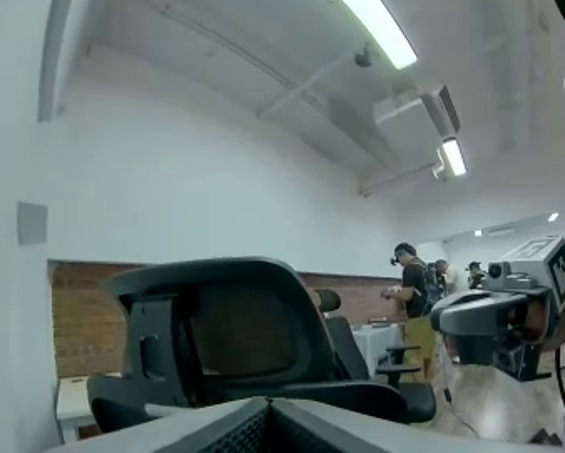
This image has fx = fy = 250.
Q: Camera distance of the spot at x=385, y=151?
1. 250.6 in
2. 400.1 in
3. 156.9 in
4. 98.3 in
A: 3
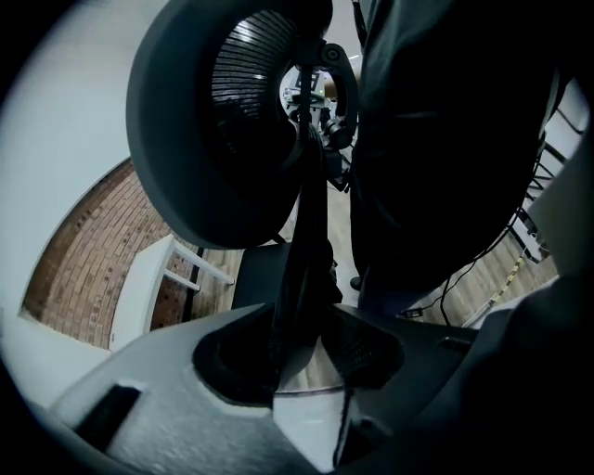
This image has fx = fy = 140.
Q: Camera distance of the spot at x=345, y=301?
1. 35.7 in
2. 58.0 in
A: 1
